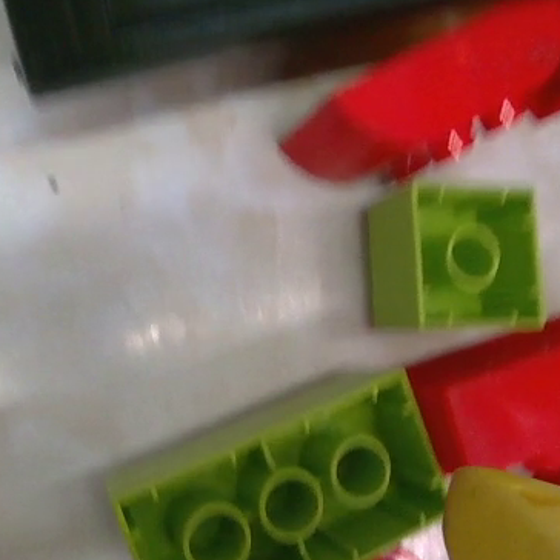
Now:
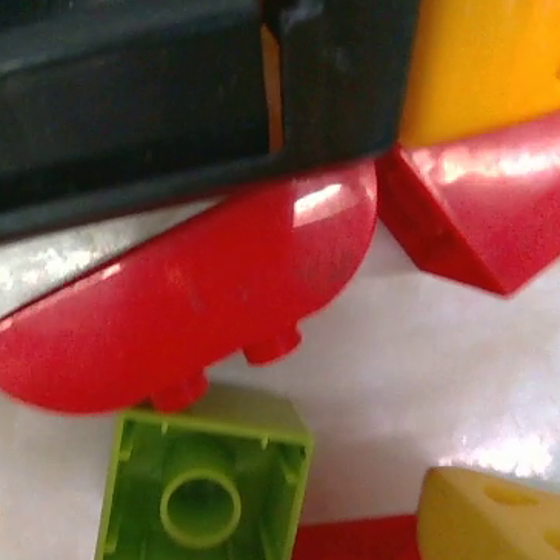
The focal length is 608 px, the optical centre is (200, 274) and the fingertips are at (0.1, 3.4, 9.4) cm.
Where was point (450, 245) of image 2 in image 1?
out of view
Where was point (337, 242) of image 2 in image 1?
[549, 41]
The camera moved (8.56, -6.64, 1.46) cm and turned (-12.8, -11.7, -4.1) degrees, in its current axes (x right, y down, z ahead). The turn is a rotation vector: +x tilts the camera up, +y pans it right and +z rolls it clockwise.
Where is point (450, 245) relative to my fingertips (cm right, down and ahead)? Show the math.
In image 1: out of view, so can't triangulate
Depth by eye: about 9.1 cm
Right of the camera = (x - centre x) * depth / focal length = (450 - 200) * 9.1 / 608 = 3.7 cm
Down from the camera = (y - centre y) * depth / focal length = (245 - 274) * 9.1 / 608 = -0.4 cm
From the fingertips = (right, down, depth) - fingertips = (3.7, -0.4, 9.1) - (0.1, 3.4, 9.4) = (3.6, -3.8, -0.3) cm
Would the fingertips close on that exact spot? no
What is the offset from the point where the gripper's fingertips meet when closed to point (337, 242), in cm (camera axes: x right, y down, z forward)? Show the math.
In image 1: (549, 41)
Lens distortion: small
Corrected for the turn = (549, 41) rotated by (12.8, 11.7, 4.1) degrees = (833, -153)
Disparity in x = 833 - 337 = 496 px
Pixels from centre = 833 - 200 = 633 px
Depth = (focal length * move right - pixels from centre * move ahead) / disparity = (608 * 8.56 - 633 * 1.46) / 496 = (5204.48 - 924.18) / 496 = 4280.3 / 496 = 8.6 cm
Right of the camera = (x - centre x) * depth / focal length = (337 - 200) * 8.6 / 608 = 1.9 cm
Down from the camera = (y - centre y) * depth / focal length = (242 - 274) * 8.6 / 608 = -0.5 cm
From the fingertips = (right, down, depth) - fingertips = (1.9, -0.5, 8.6) - (0.1, 3.4, 9.4) = (1.8, -3.9, -0.8) cm
Would the fingertips close on that exact spot? no
